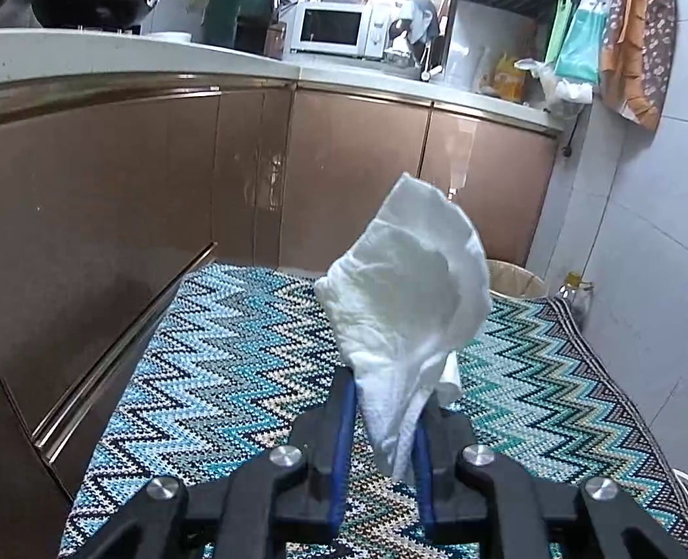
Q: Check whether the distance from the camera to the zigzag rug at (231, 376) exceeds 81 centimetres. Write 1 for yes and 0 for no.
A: 0
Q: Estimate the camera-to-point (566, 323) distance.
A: 56.5 centimetres
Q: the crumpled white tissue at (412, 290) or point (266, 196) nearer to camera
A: The crumpled white tissue at (412, 290)
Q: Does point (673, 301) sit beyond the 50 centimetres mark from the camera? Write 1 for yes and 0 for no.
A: 1
